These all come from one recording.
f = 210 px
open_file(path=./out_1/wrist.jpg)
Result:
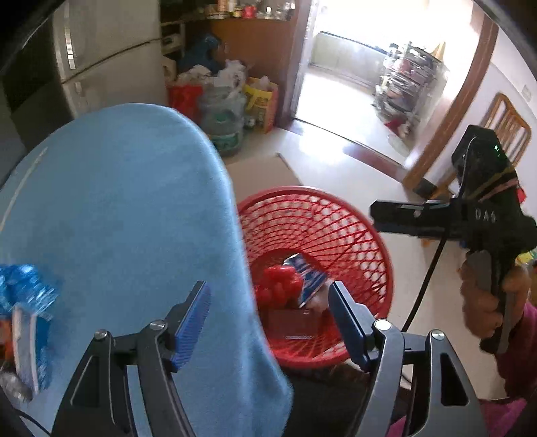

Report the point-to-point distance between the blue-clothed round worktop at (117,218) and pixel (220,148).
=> About 987 millimetres, straight-line.
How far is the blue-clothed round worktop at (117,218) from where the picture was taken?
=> Roughly 184 millimetres.
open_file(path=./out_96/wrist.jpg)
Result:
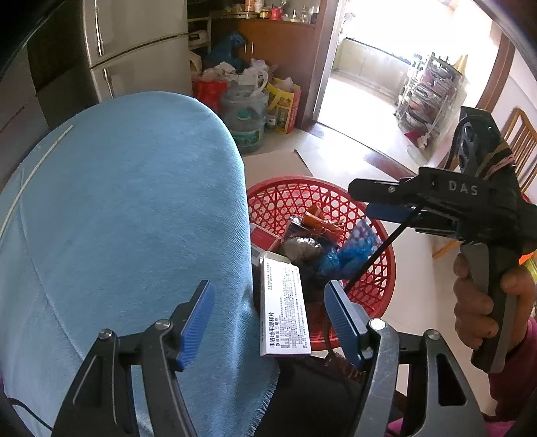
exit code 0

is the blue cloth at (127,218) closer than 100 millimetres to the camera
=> No
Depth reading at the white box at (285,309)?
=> Approximately 188 millimetres.
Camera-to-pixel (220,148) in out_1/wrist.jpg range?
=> I'd say 1060 millimetres.
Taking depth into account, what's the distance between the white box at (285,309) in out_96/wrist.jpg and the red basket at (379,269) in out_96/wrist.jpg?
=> Best guess: 171 millimetres.
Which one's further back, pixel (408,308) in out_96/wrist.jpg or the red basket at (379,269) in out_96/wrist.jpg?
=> Pixel (408,308) in out_96/wrist.jpg, by depth.
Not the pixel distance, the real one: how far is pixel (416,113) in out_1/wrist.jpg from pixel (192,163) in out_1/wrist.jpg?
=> The distance is about 2364 millimetres.
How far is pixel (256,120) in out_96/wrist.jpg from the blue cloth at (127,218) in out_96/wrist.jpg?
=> 1001 millimetres
